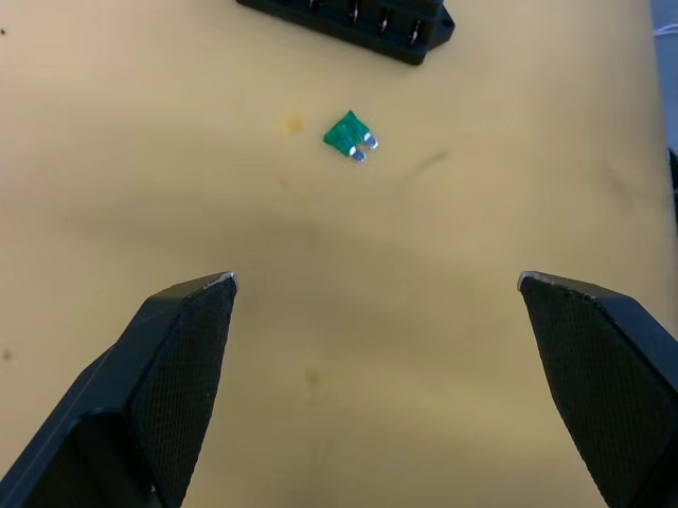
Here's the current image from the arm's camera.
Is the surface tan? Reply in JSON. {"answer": "yes"}
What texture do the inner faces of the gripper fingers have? They have a fine, grid-like texture.
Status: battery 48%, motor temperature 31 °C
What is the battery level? The battery level is 48%.
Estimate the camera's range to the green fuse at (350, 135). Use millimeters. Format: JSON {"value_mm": 180}
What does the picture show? Two dark gripper fingers are over a tan surface with a small green item and part of a black object on it.
